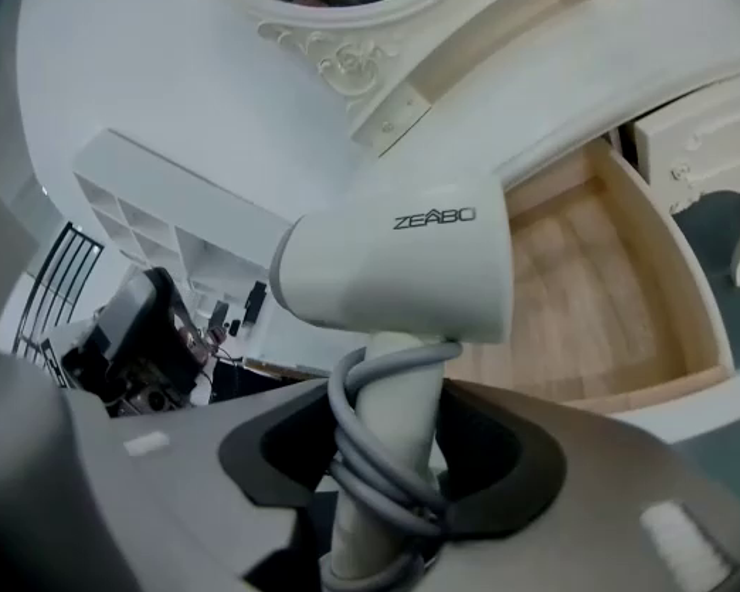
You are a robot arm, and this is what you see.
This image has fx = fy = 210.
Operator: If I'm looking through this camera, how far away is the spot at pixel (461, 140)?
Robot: 20.8 cm
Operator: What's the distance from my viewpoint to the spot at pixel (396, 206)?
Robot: 8.7 cm
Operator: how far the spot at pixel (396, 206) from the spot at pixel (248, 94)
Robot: 71.8 cm
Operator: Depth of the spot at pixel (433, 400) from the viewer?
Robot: 8.9 cm
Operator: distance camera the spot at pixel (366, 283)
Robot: 8.8 cm
